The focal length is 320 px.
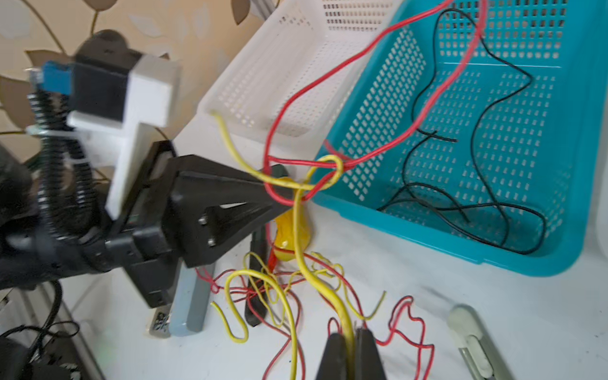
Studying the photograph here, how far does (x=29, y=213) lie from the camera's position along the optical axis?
23.0cm

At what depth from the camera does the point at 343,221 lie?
1.455 feet

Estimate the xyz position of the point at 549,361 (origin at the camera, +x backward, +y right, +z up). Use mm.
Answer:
(-271, 219, -144)

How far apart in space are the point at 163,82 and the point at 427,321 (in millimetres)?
316

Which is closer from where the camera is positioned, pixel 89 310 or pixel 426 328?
pixel 426 328

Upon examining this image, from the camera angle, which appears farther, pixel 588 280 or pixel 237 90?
pixel 237 90

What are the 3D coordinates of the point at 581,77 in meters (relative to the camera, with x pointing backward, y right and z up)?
(-0.305, 0.302, 0.115)

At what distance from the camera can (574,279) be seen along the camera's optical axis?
0.286m

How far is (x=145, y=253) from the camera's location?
0.210 m

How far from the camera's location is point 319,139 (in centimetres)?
41.8

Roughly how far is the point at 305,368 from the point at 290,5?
0.580m

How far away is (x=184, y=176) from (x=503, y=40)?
444 millimetres

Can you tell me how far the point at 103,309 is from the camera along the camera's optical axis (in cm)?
58.3

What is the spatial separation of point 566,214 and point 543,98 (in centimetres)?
22.9

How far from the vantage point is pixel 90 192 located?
223 mm

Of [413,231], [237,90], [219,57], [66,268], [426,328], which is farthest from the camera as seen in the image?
[219,57]

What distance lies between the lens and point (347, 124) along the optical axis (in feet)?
1.287

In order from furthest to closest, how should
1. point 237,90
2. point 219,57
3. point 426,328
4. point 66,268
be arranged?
1. point 219,57
2. point 237,90
3. point 426,328
4. point 66,268

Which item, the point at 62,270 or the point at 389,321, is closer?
the point at 62,270

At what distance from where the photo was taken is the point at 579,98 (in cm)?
28.6

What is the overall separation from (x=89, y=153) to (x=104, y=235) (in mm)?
50

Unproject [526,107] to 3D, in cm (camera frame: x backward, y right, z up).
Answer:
(-38.7, 29.6, 10.2)

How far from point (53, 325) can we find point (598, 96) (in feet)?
2.611
